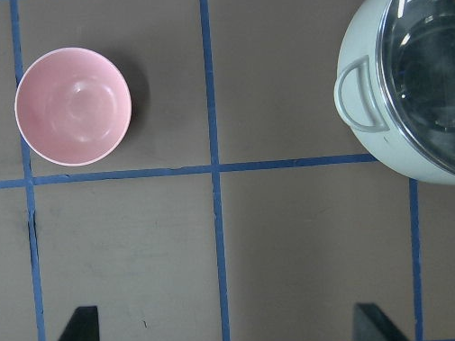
Along the tool axis, the lid sits beyond the tool tip by 31.6 cm.
The left-right offset of the lid with respect to the end effector is 24.9 cm to the right.
